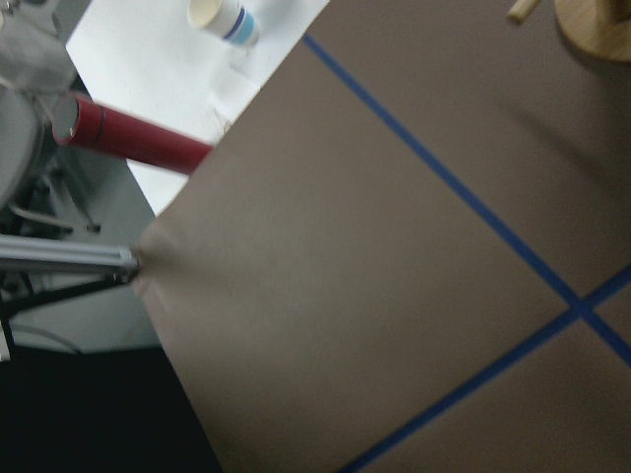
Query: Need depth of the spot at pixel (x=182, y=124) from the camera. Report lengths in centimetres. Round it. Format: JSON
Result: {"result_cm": 70}
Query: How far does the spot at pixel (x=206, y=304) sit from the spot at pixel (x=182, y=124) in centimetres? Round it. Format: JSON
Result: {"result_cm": 30}
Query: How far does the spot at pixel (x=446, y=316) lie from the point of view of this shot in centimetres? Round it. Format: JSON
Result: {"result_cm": 39}
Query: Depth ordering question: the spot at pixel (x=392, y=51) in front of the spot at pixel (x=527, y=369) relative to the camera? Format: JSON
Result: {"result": false}
